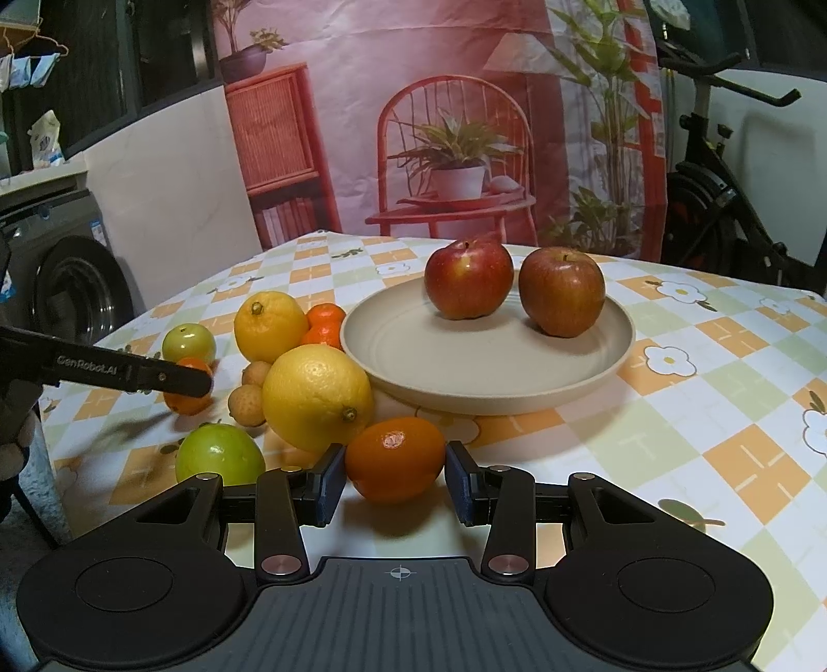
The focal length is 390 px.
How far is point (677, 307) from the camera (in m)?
0.282
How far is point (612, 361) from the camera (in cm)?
21.0
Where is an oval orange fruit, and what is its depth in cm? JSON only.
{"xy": [394, 460], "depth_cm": 13.0}
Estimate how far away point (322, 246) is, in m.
0.618
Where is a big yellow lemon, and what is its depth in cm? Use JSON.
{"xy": [317, 397], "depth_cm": 17.7}
